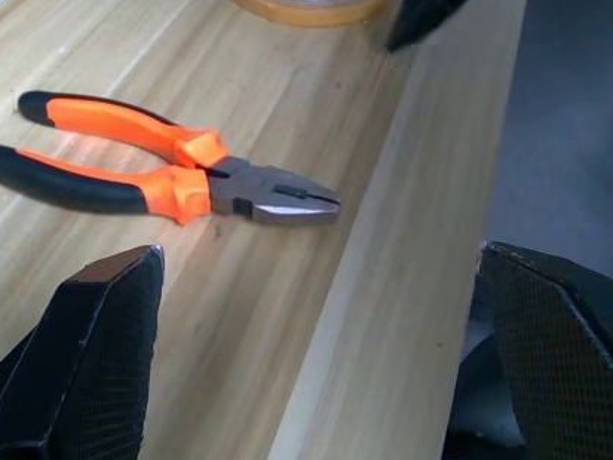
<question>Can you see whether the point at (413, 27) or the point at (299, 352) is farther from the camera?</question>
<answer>point at (413, 27)</answer>
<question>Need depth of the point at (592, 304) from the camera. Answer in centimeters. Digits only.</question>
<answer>7.6</answer>
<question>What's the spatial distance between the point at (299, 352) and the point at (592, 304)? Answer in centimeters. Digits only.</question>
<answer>15.2</answer>
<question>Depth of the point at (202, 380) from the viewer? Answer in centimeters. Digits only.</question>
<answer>20.9</answer>
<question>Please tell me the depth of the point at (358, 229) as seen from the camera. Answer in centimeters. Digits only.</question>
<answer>25.4</answer>
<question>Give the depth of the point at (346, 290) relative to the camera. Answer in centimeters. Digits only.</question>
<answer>23.5</answer>
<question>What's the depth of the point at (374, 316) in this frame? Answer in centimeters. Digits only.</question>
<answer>23.0</answer>
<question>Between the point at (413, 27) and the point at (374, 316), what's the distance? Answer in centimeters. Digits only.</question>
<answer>16.3</answer>
